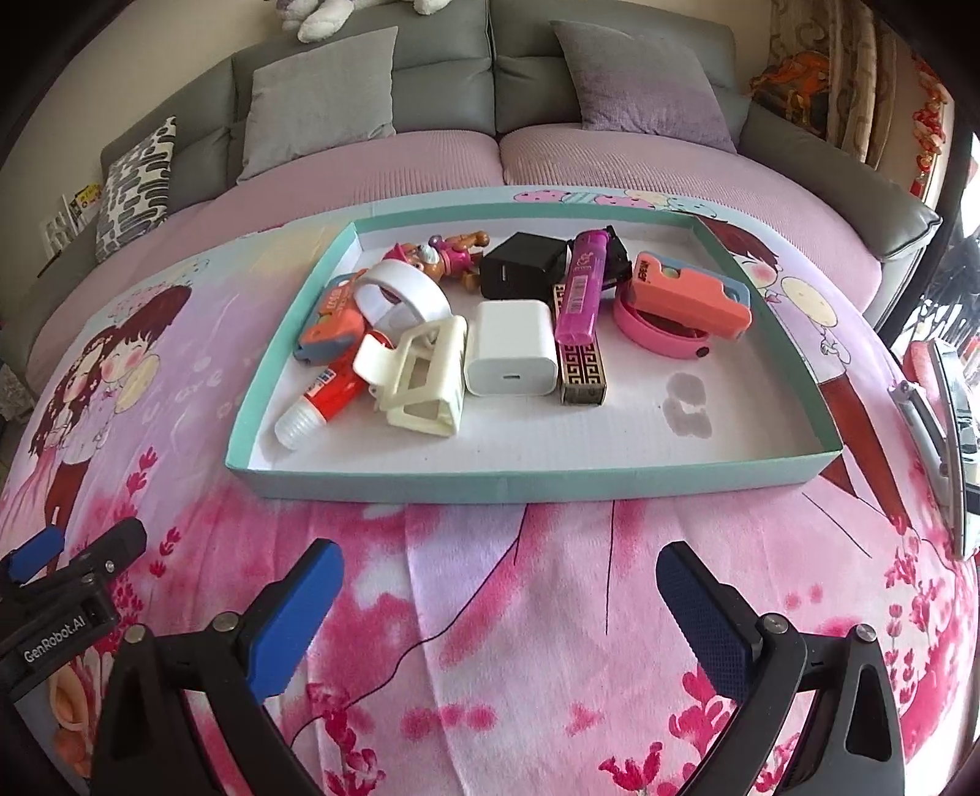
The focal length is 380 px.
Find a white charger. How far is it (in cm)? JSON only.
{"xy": [512, 357], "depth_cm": 16.2}
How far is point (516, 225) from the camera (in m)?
0.27
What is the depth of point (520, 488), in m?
0.14
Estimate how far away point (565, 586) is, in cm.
13.5
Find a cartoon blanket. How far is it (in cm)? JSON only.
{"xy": [491, 648], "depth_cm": 12.2}
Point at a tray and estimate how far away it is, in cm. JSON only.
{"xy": [773, 432], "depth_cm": 16.2}
